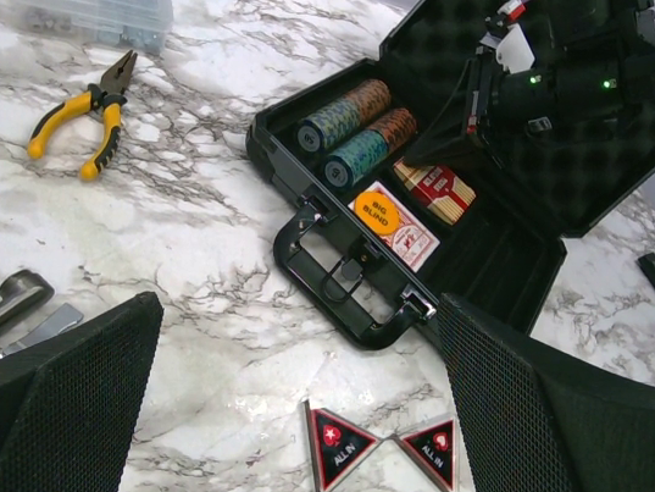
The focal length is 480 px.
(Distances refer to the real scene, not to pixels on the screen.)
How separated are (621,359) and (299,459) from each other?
0.432m

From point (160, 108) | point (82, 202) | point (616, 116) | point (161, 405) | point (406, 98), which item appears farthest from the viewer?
point (406, 98)

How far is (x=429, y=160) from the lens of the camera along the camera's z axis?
50.3cm

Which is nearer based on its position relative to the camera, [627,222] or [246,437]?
[246,437]

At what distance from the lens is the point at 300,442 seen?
0.355 metres

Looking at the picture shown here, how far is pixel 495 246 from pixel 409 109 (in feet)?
0.608

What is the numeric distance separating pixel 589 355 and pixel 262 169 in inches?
16.66

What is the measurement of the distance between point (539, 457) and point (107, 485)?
95 millimetres

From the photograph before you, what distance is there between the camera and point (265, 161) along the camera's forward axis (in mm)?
442

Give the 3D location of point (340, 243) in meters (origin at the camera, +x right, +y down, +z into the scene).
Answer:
(0.012, -0.002, 0.442)

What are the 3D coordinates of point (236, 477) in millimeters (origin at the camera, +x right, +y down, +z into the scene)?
(-62, 158, 324)

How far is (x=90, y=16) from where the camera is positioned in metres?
0.423

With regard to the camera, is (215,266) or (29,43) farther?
(29,43)

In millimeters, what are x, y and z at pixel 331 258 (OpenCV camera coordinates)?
(3, 11, 448)

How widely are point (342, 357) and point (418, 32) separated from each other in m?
0.391

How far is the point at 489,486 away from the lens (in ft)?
0.348

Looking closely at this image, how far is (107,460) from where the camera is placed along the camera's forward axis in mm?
111

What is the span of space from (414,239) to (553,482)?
402mm

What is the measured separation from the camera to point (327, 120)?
473 mm

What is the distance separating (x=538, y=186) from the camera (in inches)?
22.13

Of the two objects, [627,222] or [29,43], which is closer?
[29,43]

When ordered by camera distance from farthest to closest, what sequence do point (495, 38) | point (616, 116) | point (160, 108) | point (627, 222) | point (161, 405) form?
point (627, 222), point (495, 38), point (160, 108), point (616, 116), point (161, 405)

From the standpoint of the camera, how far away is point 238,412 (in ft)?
1.135
